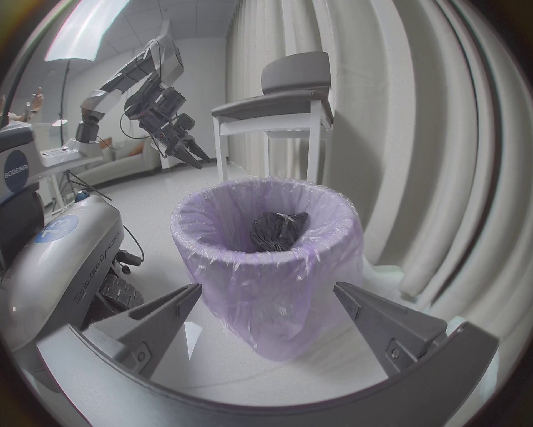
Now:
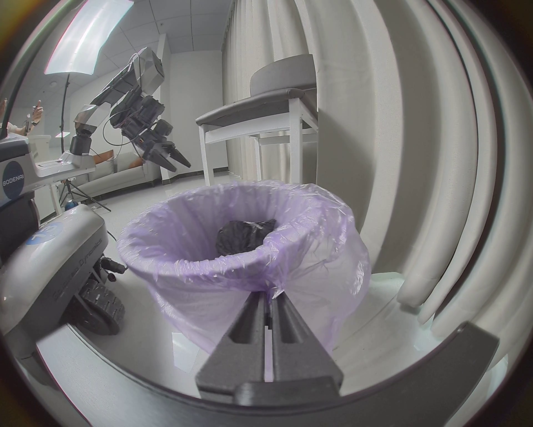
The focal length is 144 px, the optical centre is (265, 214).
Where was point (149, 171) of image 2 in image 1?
[148, 160]
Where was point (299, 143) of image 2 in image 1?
[318, 144]
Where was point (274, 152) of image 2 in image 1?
[282, 146]
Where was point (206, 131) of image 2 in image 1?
[221, 122]
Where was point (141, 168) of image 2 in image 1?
[141, 156]
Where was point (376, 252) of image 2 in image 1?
[381, 247]
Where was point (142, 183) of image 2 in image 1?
[142, 172]
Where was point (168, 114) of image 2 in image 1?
hidden
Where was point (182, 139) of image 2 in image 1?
hidden
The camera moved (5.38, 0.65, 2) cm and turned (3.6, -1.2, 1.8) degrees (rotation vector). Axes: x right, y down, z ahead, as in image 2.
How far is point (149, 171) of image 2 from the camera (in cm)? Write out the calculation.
Same point in image 1: (148, 160)
Lens distortion: too large to triangulate
Estimated depth ≈ 192.4 cm
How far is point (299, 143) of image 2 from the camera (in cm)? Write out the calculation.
Same point in image 1: (318, 144)
Lens distortion: too large to triangulate
Estimated depth ≈ 31.4 cm
